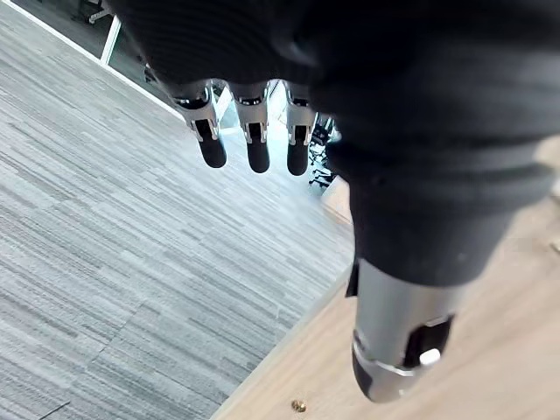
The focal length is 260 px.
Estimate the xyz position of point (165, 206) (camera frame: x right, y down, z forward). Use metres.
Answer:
(-0.603, -0.054, 1.302)

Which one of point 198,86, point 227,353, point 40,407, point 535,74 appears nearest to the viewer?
point 535,74

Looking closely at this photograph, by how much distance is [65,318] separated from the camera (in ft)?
2.212

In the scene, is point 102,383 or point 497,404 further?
point 102,383

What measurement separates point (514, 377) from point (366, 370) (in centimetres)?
12.9

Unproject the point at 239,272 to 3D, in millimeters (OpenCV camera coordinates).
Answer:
(-227, 259, 1228)

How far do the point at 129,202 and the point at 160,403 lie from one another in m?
0.829

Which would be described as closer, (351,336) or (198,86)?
(198,86)

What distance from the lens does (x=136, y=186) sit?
1287 mm

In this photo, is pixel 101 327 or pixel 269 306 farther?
pixel 269 306

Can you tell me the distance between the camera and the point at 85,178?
1122 mm

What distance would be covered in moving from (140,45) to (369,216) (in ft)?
0.230

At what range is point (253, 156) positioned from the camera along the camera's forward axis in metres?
0.202

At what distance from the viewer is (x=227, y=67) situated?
0.225 feet

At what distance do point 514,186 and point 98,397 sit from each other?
32.56 inches

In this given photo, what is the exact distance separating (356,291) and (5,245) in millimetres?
1043

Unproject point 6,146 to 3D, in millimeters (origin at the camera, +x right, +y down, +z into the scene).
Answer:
(-1088, -271, 1003)

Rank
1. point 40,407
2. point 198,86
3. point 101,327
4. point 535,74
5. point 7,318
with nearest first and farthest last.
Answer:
1. point 535,74
2. point 198,86
3. point 40,407
4. point 7,318
5. point 101,327

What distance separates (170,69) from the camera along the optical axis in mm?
72

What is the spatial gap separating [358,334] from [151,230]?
1197 mm

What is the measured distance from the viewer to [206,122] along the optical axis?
0.146 meters

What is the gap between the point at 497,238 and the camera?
0.052m

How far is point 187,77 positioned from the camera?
0.074 meters
